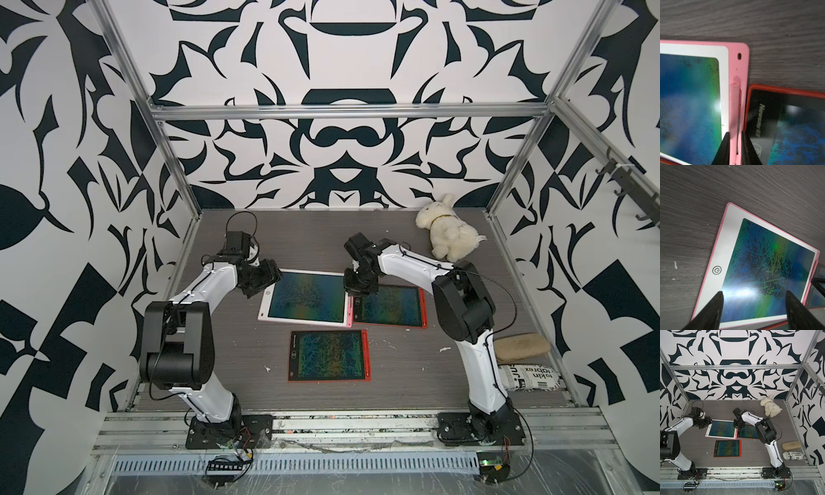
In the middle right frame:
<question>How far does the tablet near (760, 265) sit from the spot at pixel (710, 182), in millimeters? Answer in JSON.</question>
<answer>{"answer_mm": 146}</answer>
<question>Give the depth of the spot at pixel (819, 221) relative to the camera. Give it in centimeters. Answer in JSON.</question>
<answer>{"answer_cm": 23.5}</answer>
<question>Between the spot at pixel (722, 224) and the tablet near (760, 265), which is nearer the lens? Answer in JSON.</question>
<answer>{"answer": "spot at pixel (722, 224)"}</answer>
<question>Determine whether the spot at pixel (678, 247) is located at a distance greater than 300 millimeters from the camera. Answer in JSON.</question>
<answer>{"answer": false}</answer>
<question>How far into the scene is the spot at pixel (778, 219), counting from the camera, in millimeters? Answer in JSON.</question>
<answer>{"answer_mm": 179}</answer>
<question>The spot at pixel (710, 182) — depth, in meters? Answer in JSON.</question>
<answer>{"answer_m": 0.126}</answer>
